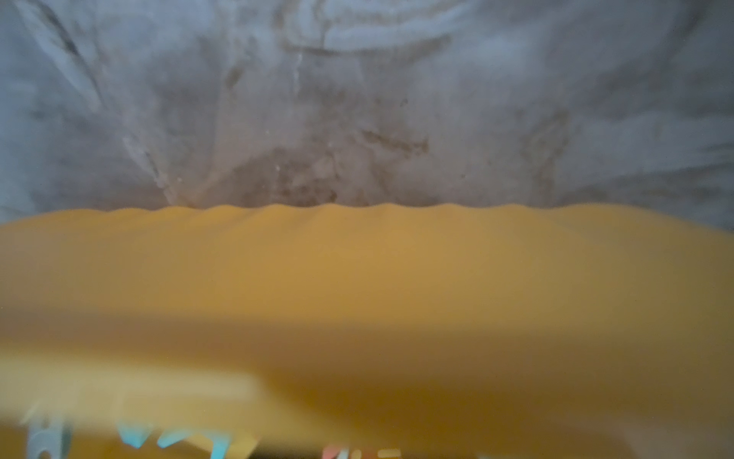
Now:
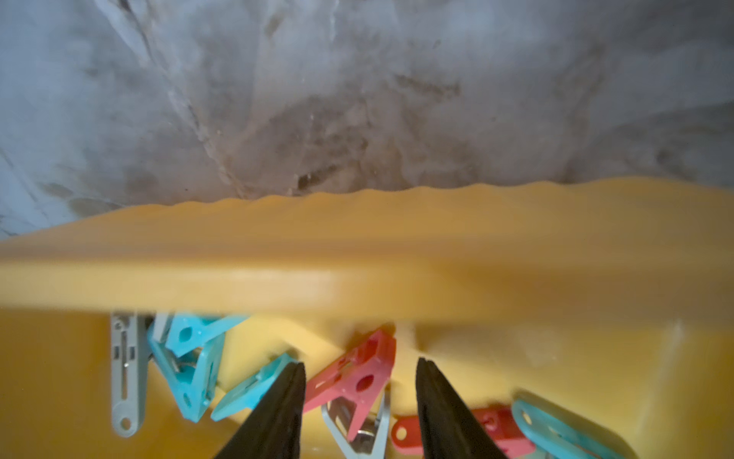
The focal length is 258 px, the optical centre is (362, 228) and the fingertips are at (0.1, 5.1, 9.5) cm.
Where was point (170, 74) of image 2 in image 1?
[124, 119]
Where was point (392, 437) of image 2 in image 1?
out of view
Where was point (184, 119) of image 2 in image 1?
[141, 166]
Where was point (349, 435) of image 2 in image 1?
out of view
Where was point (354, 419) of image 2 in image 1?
out of view
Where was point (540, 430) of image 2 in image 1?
out of view
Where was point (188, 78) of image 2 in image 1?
[145, 126]
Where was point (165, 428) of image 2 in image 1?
out of view
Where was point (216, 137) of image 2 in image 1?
[177, 184]
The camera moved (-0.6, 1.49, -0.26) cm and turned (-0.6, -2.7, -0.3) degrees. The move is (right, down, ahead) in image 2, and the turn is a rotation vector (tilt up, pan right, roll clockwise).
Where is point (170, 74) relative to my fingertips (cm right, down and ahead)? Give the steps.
In image 1: (124, 119)
Lens distortion: small
Without the rotation = (124, 119) rotated by (0.6, 2.7, 0.3) degrees = (145, 119)
Shift in y = 119 − 74 = 45 px
Pixels from centre = 119 − 228 = -109 px
Depth = (focal length × move down − pixels from centre × move ahead) ÷ shift = (258 × 1.49 − (-109) × (-0.26)) ÷ 45 = (384.42 − 28.34) ÷ 45 = 356.08 ÷ 45 = 7.9 cm
Right of the camera ≈ -5.9 cm
Down from the camera ≈ -4.4 cm
From the fingertips = (right, down, depth) − fingertips = (-5.9, -4.4, 7.9) − (0.1, 5.1, 9.5) = (-6.0, -9.5, -1.6) cm
If I closed now, would that point be between the fingertips? no
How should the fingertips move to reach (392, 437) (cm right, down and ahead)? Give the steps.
In image 1: out of view, so can't triangulate
Estimated depth ≈ 11.9 cm
Right of the camera ≈ 1.4 cm
Down from the camera ≈ 9.0 cm
From the fingertips = (right, down, depth) − fingertips = (1.4, 9.0, 11.9) − (0.1, 5.1, 9.5) = (1.3, 3.9, 2.4) cm
If I closed now, would that point be between the fingertips? no
